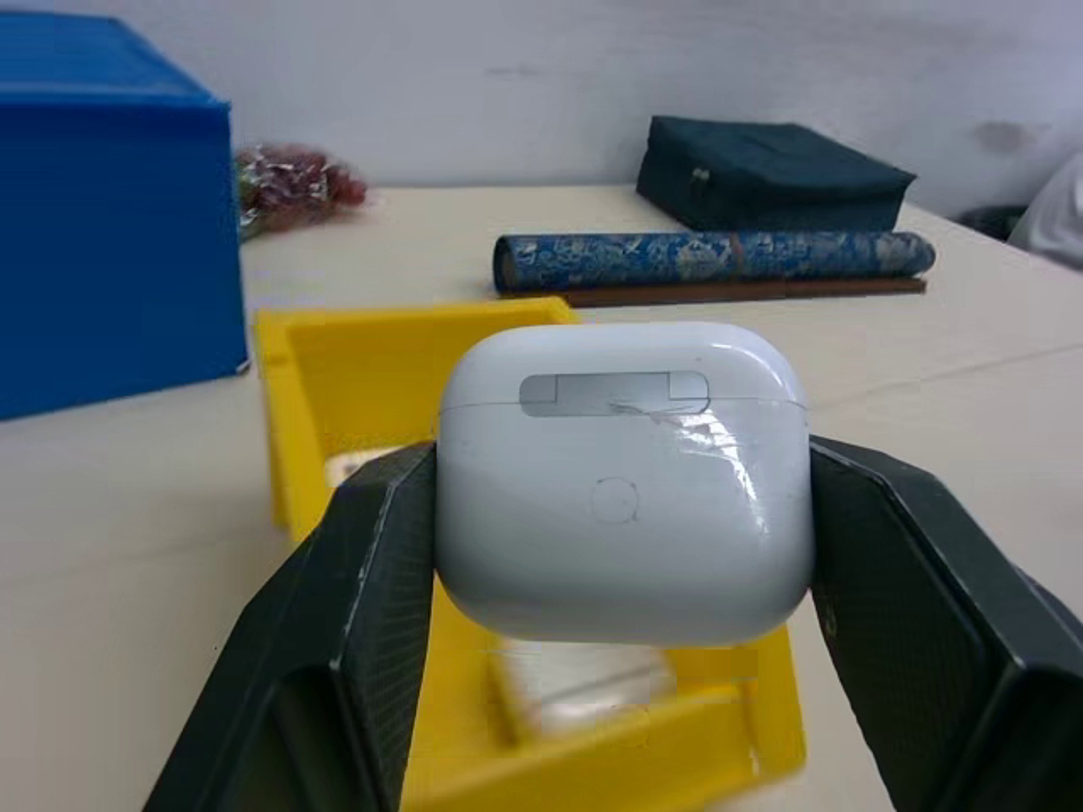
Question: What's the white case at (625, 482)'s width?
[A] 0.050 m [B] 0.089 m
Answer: [A] 0.050 m

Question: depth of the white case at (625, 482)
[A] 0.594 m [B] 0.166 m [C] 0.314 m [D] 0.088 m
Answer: [D] 0.088 m

